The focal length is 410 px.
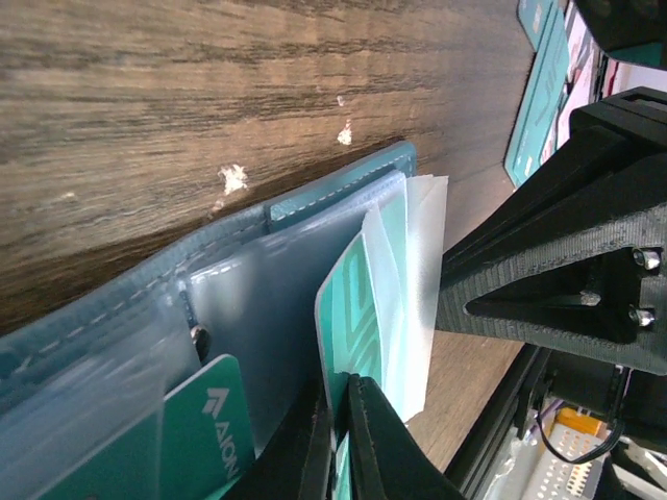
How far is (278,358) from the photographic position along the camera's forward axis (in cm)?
8.9

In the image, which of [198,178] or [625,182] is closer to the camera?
[198,178]

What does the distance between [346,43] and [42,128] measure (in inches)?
2.44

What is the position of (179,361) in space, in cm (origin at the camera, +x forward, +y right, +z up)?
(6.8, -2.6, -1.8)

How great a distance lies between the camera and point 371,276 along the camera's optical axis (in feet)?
0.349

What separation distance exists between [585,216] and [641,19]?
0.050m

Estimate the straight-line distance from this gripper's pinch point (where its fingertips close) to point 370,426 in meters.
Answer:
0.028

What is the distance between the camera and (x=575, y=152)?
126 mm

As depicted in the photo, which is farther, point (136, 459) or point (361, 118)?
point (361, 118)

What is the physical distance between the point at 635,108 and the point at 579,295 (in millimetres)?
62

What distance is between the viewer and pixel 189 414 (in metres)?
0.069

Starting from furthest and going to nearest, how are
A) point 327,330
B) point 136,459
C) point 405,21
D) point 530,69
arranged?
point 530,69 > point 405,21 > point 327,330 > point 136,459

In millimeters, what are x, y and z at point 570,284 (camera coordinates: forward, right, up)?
(137, 79, -11)

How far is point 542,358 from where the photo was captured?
410 millimetres

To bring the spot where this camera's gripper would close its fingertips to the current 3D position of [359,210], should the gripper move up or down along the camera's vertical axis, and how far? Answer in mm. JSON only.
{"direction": "up", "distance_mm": 45}

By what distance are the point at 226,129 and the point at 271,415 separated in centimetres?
6.2

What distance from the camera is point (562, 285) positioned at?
13.8cm

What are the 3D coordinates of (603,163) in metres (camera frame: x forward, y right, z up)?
(0.120, 0.079, 0.027)

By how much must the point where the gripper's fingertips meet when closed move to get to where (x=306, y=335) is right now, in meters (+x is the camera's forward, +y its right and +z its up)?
(0.001, -0.008, 0.015)

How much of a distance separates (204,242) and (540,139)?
0.223 meters

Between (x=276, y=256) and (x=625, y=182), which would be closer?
(x=276, y=256)

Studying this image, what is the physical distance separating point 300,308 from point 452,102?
89 millimetres

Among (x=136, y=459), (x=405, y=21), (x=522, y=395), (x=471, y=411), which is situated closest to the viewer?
(x=136, y=459)

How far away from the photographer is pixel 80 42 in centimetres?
4.9

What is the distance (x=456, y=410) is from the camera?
0.755ft

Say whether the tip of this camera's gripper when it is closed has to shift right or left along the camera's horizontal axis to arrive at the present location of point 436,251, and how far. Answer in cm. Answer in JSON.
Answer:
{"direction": "right", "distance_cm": 3.0}

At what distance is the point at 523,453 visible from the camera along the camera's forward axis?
491 mm
